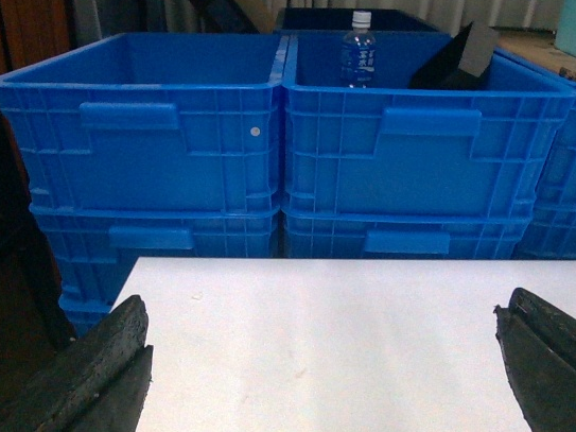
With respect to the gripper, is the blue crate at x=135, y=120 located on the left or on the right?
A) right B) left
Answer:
B
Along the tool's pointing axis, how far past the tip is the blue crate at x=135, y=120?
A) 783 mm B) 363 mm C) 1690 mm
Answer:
B
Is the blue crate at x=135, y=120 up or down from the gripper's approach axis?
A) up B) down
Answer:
B
